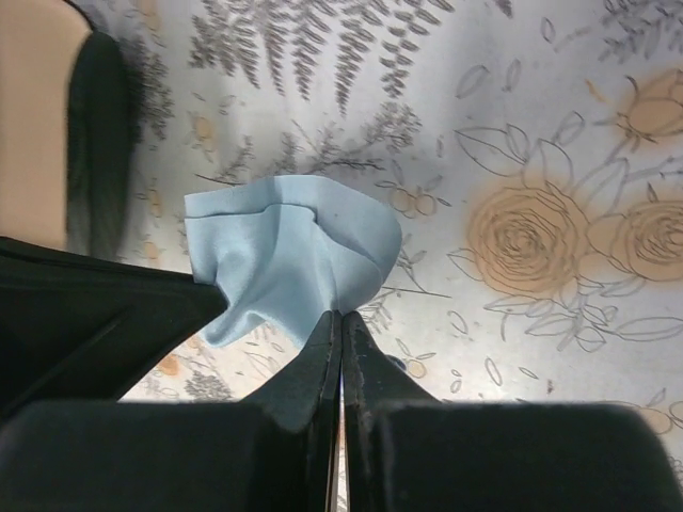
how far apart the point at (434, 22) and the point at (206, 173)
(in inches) 5.1 inches
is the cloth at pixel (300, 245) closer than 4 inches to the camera No
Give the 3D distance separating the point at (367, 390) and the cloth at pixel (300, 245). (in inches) 3.3 inches
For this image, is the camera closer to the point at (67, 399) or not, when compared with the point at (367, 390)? No
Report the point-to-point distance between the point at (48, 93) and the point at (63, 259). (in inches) 5.2 inches
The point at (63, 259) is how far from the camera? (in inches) 6.2 inches
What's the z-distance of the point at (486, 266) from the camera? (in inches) 6.7 inches
